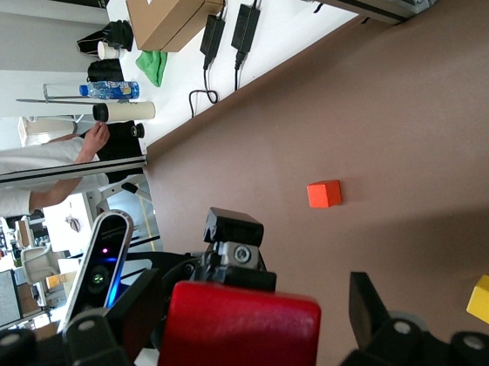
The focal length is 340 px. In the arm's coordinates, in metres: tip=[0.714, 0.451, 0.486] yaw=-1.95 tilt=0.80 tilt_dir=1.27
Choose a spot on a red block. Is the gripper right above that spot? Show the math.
Red block: pixel (240, 331)
Where the gripper would land: (259, 281)
Offset right in the image: about 0.014 m (measured in the arm's xy plane; from this camera angle, the point appears left of the landing spot)
Offset up in the image: about -0.007 m
Image right, in the arm's axes = (cos(yaw), sin(yaw)) = (cos(-1.95), sin(-1.95)) = (-0.370, -0.929)
Image up, in the arm's axes = (-sin(yaw), cos(yaw)) = (0.929, -0.370)
Move = offset right * image right + offset up * image up = 0.014 * (-0.370, -0.929) + (-0.007) * (0.929, -0.370) = (-0.012, -0.010) m
New position = tip + move = (0.714, 0.451) + (-0.012, -0.010) = (0.702, 0.441) m
Length of the move = sqrt((-0.012)^2 + (-0.010)^2) = 0.016 m
Lined up (within 0.02 m)? 0.016 < 0.02, so yes
